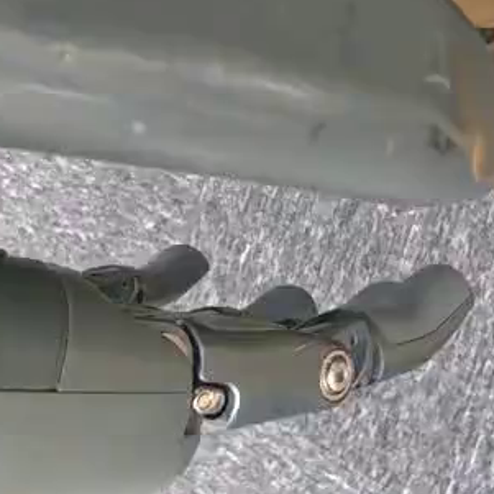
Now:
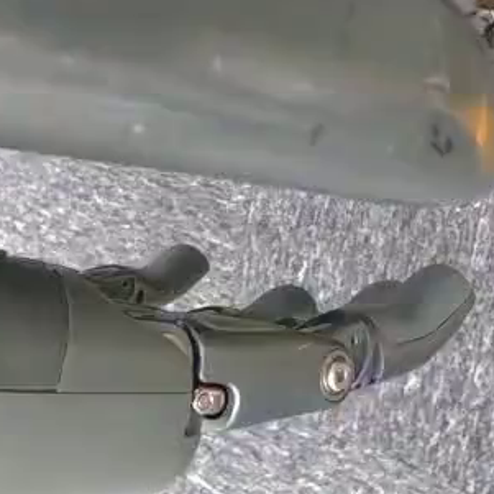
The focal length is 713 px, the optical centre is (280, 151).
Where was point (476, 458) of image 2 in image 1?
[382, 447]
